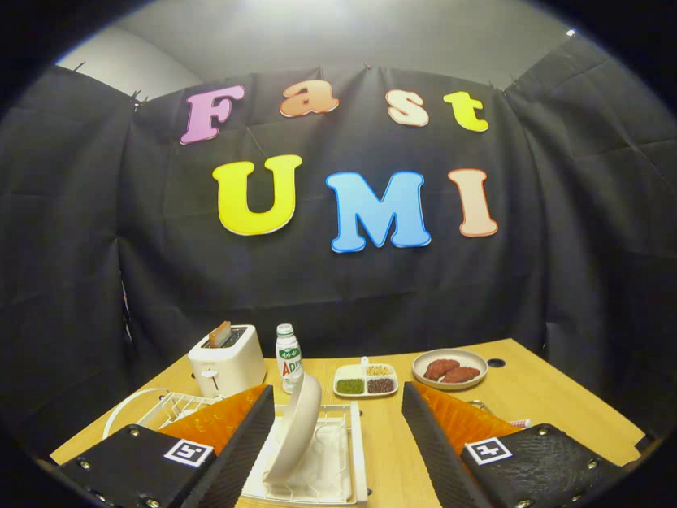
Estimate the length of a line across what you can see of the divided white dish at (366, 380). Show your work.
Physical size ≈ 14.7 cm
Opposite edges: (333, 379), (397, 376)
Size in the image = √((397 - 333)² + (379 - 376)²) = 64 px
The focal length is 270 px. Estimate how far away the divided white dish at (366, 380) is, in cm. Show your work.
Distance = focal length · physical size / size in the image = 270 · 14.7 / 64 = 62.0 cm
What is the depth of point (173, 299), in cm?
83.2
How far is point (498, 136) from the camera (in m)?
0.864
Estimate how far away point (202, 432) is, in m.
0.083
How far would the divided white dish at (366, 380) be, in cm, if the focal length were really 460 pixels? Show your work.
Distance = focal length · physical size / size in the image = 460 · 14.7 / 64 = 105.7 cm
